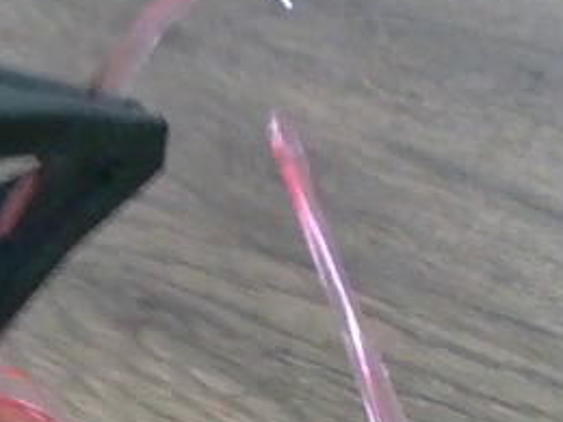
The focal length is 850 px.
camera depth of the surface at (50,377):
30.9 centimeters
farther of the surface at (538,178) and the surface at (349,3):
the surface at (349,3)
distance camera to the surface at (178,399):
30.0 centimeters
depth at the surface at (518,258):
31.9 centimeters
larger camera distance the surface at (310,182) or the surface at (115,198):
the surface at (310,182)
